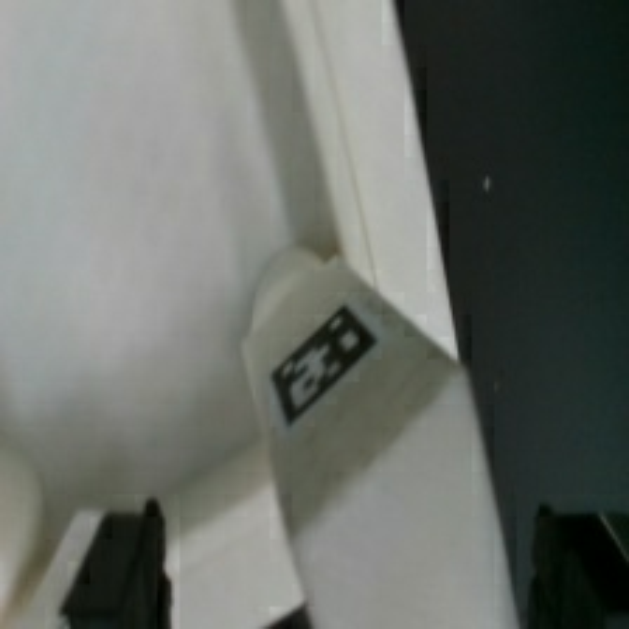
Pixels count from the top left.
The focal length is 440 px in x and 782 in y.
the spot at (518, 200) camera distance (inches):
6.5
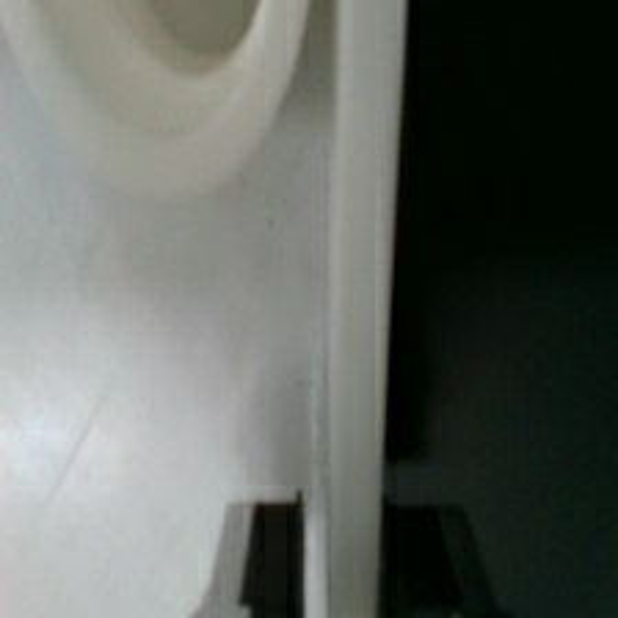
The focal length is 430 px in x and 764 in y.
the spot at (235, 238) camera distance (inches):
3.4
